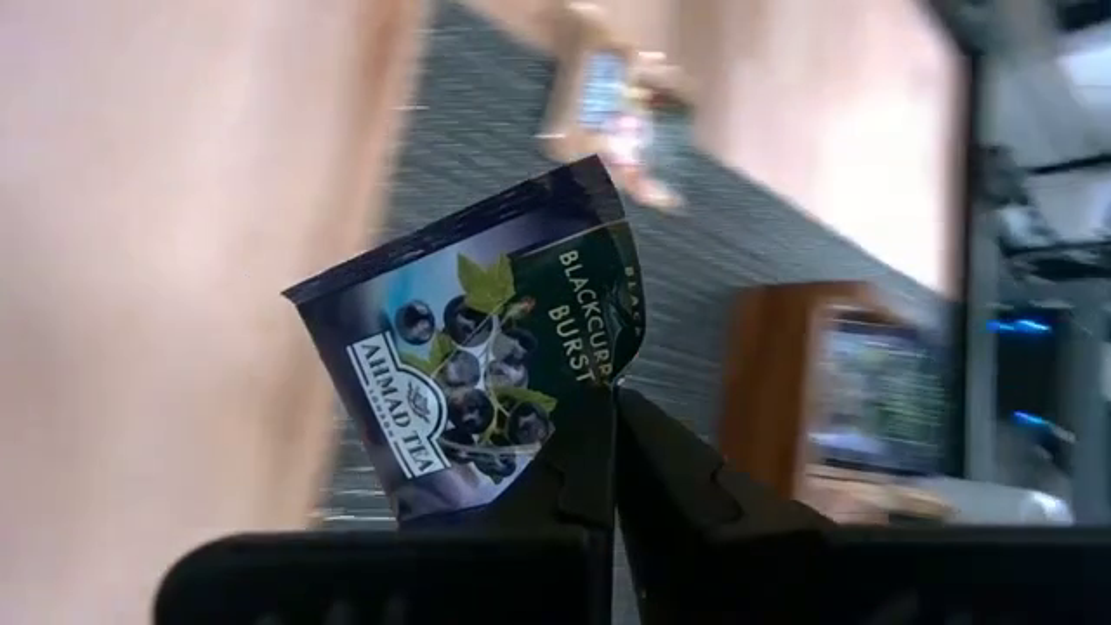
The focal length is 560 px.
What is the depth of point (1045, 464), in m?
2.187
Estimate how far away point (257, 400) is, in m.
0.157
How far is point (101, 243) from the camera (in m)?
0.137
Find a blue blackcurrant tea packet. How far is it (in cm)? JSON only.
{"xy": [476, 320], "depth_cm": 11.8}
